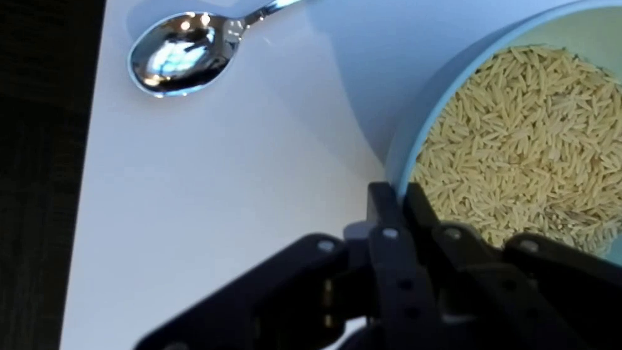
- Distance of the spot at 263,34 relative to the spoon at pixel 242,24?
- 1.3 centimeters
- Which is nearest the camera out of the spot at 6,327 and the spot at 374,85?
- the spot at 374,85
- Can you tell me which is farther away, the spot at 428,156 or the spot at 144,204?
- the spot at 144,204
